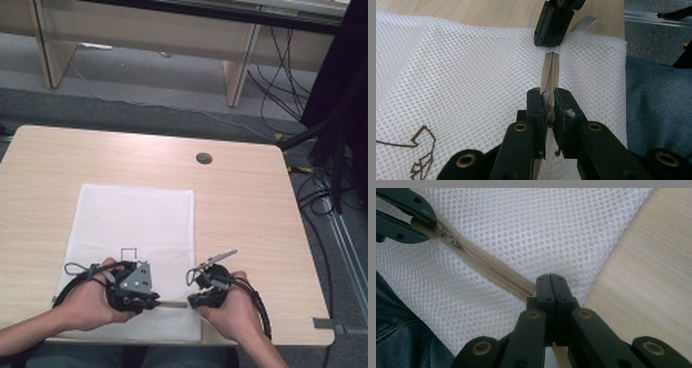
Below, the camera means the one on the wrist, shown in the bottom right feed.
Prompt: Please give distance of pixel 485,327 from the slider located at 447,238.
Response: around 74 mm

Prompt: Please give distance of pixel 651,240 from pixel 407,303.
Response: around 183 mm

Prompt: Please give distance of pixel 667,283 from pixel 660,217.
Response: around 42 mm

Prompt: Please give distance of pixel 633,252 from pixel 629,317.
Response: around 41 mm

